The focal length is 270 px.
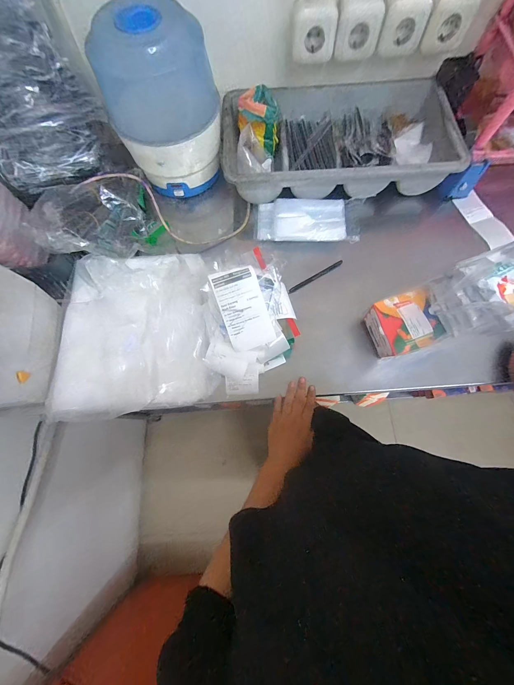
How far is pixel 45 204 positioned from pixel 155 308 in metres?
0.278

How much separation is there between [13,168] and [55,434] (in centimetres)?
63.6

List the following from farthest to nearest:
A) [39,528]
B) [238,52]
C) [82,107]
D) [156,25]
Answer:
[39,528]
[238,52]
[82,107]
[156,25]

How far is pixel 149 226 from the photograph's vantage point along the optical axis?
602 millimetres

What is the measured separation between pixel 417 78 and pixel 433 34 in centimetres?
7.7

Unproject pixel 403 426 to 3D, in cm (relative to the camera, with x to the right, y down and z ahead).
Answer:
(56.0, 32.3, 101.8)

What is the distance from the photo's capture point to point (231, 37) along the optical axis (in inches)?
20.92

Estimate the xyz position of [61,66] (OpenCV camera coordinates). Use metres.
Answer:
(-0.326, -0.460, 0.443)

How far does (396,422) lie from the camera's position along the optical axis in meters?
1.044

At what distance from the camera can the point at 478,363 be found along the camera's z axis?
20.51 inches

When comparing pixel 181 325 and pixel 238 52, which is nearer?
pixel 181 325

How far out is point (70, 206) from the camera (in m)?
0.491

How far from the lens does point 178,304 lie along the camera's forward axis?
18.63 inches

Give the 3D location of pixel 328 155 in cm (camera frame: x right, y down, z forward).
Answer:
(16.1, -41.8, 59.4)

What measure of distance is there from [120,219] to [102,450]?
2.604 ft

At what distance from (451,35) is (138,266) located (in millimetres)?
740

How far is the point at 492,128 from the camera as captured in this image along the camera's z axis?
0.549m

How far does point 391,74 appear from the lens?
56.9 cm

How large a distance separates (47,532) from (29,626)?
181 millimetres

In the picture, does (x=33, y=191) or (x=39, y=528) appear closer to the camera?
(x=33, y=191)

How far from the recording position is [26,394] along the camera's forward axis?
43.9 centimetres

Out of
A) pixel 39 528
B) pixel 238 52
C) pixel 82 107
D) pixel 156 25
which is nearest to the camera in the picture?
pixel 156 25

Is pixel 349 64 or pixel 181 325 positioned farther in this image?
pixel 349 64
